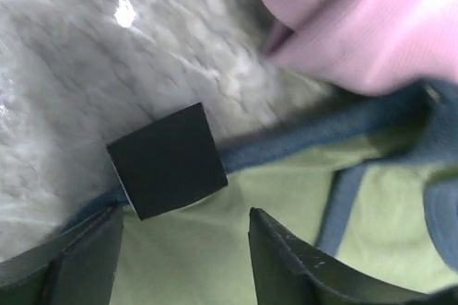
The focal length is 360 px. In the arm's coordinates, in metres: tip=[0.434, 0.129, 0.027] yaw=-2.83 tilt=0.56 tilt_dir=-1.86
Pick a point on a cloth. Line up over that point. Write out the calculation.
Cloth: pixel (375, 20)
Where the gripper would land: (184, 213)
Gap right in the picture ~ 0.046 m
Gap up in the picture ~ 0.075 m
Picture right, in the arm's axes = (cos(yaw), sin(yaw)) = (cos(-2.83), sin(-2.83)) = (-0.952, -0.307)
Picture up, in the arm's axes = (-sin(yaw), cos(yaw)) = (0.307, -0.952)
Move = gap right * picture right + gap up * picture up = 0.046 * (-0.952, -0.307) + 0.075 * (0.307, -0.952) = (-0.021, -0.086) m
New position = tip + move = (0.434, 0.129) + (-0.021, -0.086) = (0.413, 0.043) m
Distance to move = sqrt((-0.021)**2 + (-0.086)**2) = 0.089 m
Lined up already (within 0.02 m)? 0.089 >= 0.02, so no
